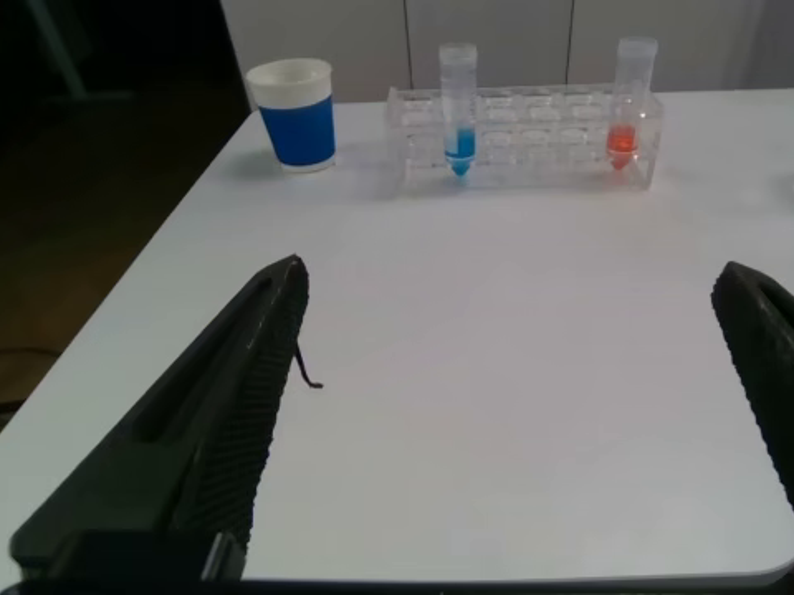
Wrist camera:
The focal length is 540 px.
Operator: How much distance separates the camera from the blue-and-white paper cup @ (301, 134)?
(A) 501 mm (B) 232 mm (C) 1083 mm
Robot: A
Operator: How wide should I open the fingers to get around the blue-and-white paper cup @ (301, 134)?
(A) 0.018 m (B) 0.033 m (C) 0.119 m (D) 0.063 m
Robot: D
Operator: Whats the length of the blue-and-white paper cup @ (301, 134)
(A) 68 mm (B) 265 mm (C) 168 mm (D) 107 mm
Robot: D
